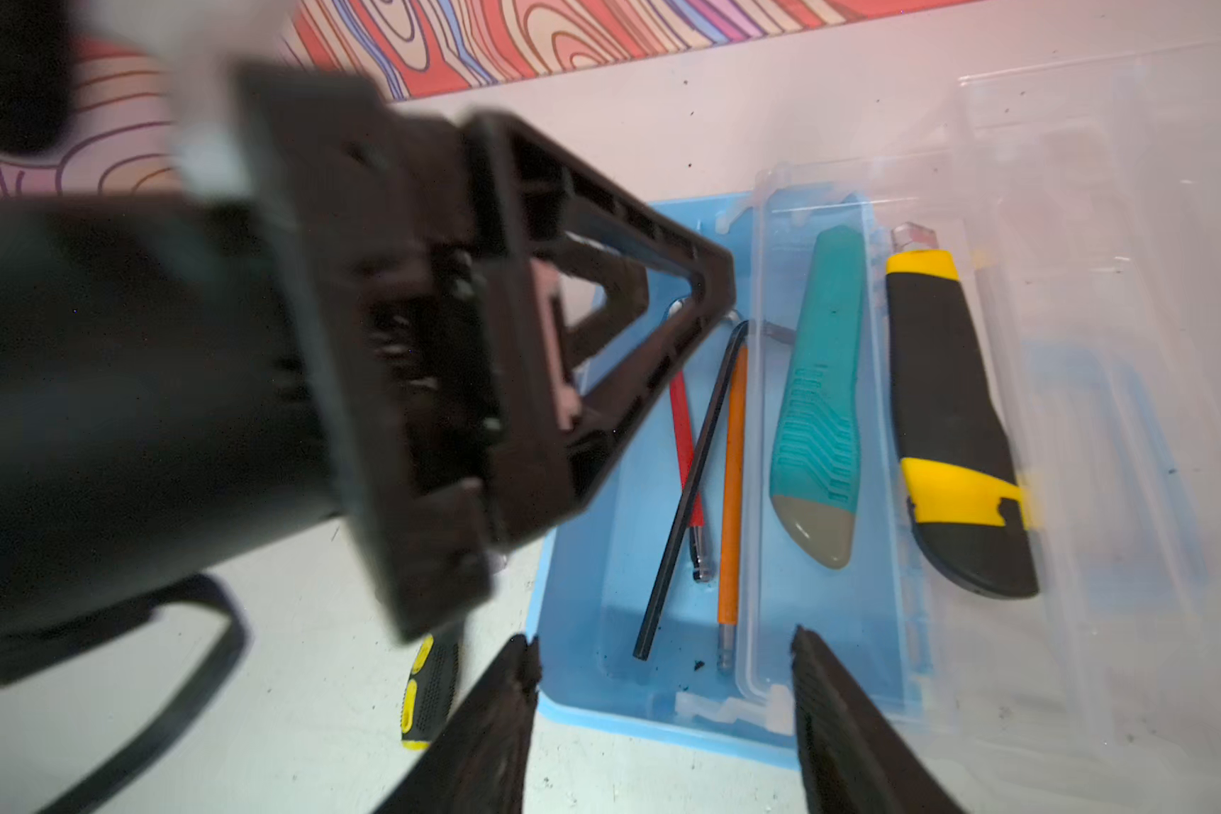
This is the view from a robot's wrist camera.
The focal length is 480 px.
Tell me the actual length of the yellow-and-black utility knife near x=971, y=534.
16.2 cm, roughly.
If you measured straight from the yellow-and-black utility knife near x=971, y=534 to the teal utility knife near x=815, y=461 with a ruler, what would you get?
Around 5.6 cm, point to point.
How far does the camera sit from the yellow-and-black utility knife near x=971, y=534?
About 16.4 cm.
